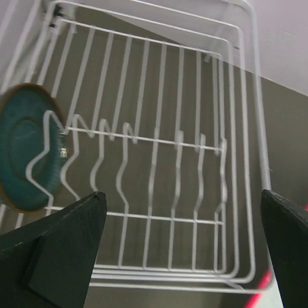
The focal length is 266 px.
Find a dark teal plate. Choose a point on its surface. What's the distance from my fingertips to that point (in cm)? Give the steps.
Where the fingertips would meet: pixel (182, 197), depth ≈ 14.9 cm
Dark teal plate: pixel (19, 145), depth ≈ 26.8 cm
Forward = object depth - fingertip depth = 26.8 - 14.9 = 11.9 cm
Right of the fingertips ≈ -16.5 cm
Down from the fingertips ≈ -3.7 cm
Straight-line distance = sqrt(forward^2 + right^2 + down^2) = sqrt(11.9^2 + (-16.5)^2 + (-3.7)^2) = 20.7 cm
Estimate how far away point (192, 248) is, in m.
0.35
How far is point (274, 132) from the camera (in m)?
0.46
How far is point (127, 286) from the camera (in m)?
0.31
